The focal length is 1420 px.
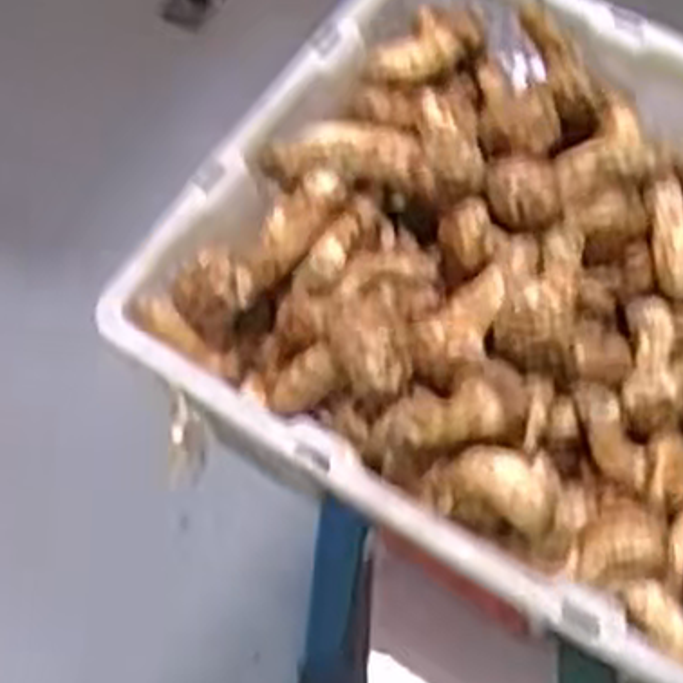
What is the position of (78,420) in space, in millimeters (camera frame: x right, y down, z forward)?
(-256, 75, 1432)

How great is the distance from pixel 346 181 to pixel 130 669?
687 mm

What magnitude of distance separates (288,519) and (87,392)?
25.7 cm

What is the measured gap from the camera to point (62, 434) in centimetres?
144.1

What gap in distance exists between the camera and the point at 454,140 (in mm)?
907

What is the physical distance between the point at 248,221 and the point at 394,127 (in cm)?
12.7

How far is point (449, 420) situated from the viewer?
0.80 meters

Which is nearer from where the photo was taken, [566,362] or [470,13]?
[566,362]

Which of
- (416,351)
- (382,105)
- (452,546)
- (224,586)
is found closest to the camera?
(452,546)

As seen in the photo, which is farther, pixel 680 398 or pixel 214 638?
pixel 214 638

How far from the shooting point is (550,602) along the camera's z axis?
727 mm

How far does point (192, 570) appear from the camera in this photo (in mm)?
1359

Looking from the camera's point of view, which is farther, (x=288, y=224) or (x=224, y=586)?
(x=224, y=586)

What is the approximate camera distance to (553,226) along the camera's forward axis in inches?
34.11

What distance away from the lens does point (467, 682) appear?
2.979 ft

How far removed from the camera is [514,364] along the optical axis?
824 mm

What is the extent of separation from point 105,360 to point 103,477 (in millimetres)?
114

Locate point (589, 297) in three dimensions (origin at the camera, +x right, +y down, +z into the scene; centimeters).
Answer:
(15.8, -2.8, 89.7)

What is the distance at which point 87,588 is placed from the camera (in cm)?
142.5

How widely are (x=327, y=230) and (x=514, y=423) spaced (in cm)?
16.6

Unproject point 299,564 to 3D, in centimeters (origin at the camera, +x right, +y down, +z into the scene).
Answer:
(-3.6, 19.6, 129.5)

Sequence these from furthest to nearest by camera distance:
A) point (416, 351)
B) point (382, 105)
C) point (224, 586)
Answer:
point (224, 586), point (382, 105), point (416, 351)

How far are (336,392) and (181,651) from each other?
601 millimetres
